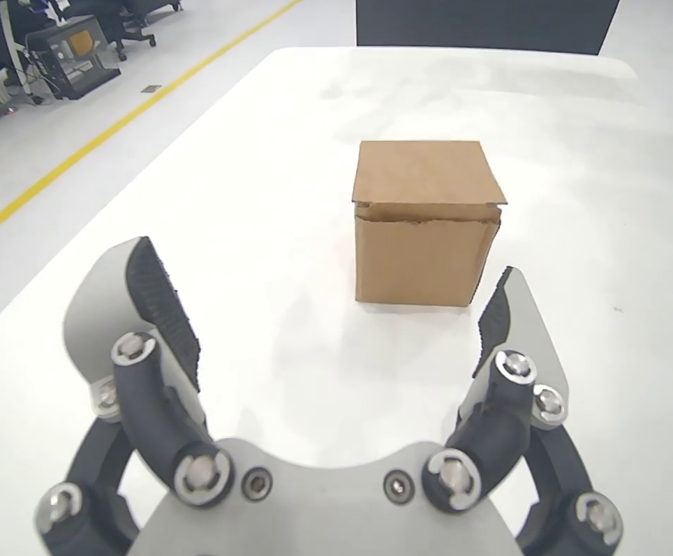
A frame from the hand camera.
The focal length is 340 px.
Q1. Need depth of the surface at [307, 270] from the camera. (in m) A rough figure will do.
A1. 0.3 m

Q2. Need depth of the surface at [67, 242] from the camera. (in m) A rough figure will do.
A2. 1.3 m

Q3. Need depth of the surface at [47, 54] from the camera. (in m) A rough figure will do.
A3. 1.9 m

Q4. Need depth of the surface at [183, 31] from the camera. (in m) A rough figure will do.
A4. 3.0 m

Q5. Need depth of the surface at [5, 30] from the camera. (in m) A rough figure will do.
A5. 1.9 m

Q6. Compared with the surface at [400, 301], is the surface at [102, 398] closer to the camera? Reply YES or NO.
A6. YES

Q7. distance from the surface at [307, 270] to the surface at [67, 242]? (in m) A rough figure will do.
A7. 1.5 m

